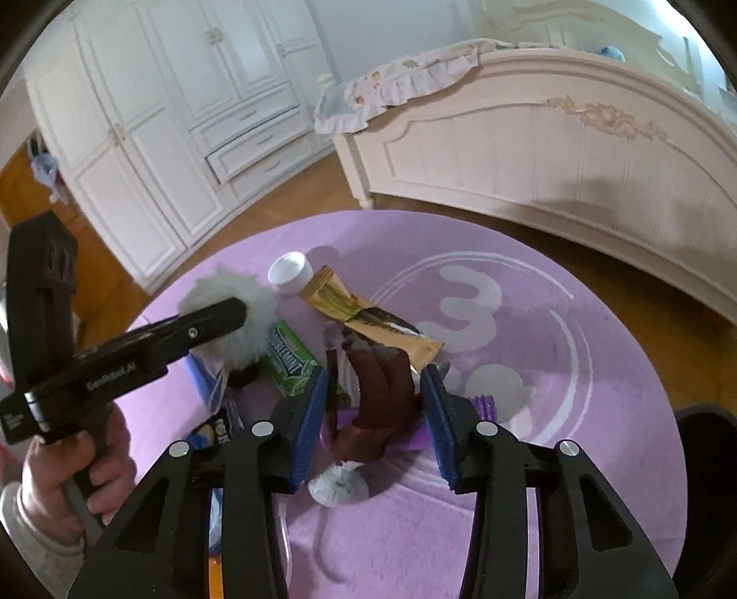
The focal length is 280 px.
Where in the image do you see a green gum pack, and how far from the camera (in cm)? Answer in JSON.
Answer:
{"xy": [290, 357], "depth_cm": 16.4}

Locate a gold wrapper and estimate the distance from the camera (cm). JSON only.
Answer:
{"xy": [369, 318], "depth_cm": 18.0}

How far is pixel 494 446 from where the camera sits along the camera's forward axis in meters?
0.066

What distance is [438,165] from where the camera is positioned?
2.849 ft

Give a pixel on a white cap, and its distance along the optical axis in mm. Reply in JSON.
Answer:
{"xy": [289, 272], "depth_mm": 227}

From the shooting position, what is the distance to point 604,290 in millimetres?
719

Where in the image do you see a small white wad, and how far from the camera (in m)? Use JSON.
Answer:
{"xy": [339, 486], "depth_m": 0.117}

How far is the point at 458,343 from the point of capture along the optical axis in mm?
159

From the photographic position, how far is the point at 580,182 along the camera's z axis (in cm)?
56.3

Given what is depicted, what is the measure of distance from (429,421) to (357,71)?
2.740m

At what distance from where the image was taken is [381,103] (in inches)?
27.13

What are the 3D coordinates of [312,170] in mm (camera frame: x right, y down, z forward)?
(-455, -1059, 2015)

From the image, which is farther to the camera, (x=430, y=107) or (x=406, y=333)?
(x=430, y=107)

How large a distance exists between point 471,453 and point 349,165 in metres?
1.198

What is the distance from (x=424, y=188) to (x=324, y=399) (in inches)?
40.71

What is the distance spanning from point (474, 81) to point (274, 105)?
1751mm

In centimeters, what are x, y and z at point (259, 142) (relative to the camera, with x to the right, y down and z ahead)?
(-81.4, -119.2, 171.1)

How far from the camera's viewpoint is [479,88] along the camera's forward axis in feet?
1.792

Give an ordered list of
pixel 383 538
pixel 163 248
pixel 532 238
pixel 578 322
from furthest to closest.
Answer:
pixel 163 248 → pixel 532 238 → pixel 578 322 → pixel 383 538

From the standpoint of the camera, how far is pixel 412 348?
159 millimetres

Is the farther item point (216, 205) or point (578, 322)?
point (216, 205)
